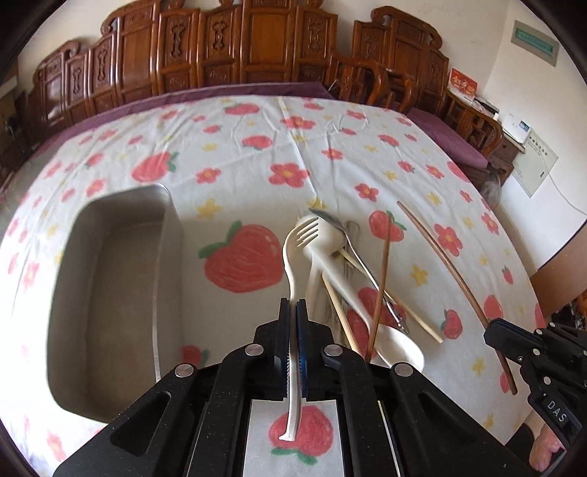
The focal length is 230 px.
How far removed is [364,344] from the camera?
0.176m

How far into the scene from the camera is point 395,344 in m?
0.172

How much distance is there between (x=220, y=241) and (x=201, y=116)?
1.121ft

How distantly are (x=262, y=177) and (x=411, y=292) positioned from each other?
230 millimetres

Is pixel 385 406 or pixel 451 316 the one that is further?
pixel 451 316

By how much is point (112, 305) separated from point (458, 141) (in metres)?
1.318

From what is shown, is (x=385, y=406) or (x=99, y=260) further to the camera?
(x=99, y=260)

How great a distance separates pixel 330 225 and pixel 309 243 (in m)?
0.029

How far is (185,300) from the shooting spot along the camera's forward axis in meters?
0.183

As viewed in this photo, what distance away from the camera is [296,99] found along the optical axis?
0.484 m

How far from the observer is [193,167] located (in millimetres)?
286

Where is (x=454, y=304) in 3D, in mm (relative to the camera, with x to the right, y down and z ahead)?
(188, 63, 208)

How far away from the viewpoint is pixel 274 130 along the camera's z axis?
0.368 m

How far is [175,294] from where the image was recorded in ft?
0.558

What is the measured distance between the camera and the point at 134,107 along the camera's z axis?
71.5cm

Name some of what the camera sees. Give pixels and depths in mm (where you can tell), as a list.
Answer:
- dark brown chopstick [381, 287]: 207 mm
- metal spoon [327, 219]: 217 mm
- cream plastic fork [291, 251]: 207 mm
- strawberry-print cloth [257, 121]: 386 mm
- grey metal tray [59, 279]

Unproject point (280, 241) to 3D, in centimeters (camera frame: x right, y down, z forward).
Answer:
(-1.3, -0.8, 23.0)

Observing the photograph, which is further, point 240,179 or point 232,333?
point 240,179
